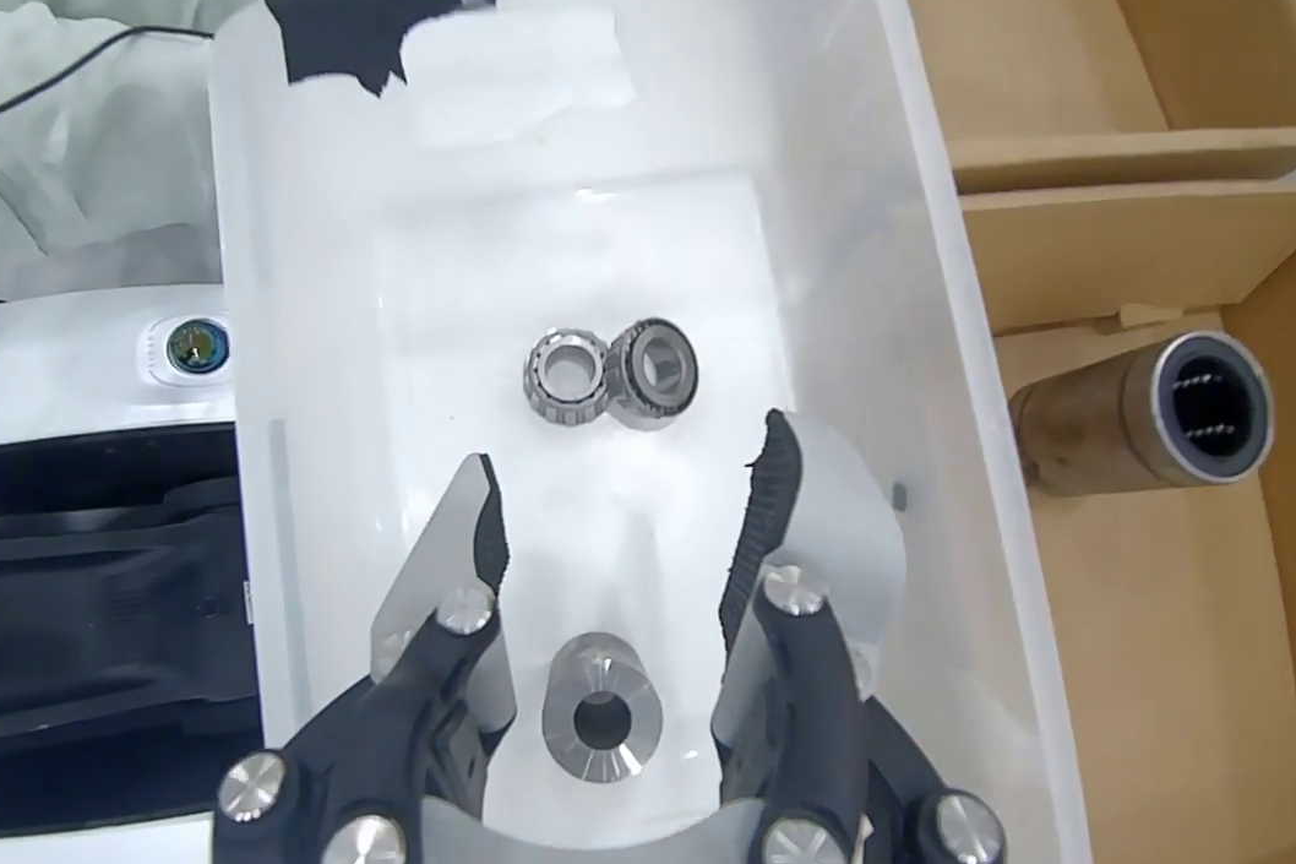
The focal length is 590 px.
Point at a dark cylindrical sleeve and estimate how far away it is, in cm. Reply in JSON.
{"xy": [1145, 424], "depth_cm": 17.8}
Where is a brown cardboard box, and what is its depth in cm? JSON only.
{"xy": [1193, 634], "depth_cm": 23.5}
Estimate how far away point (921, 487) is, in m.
0.177
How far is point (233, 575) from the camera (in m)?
0.528
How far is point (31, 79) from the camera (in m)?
0.362
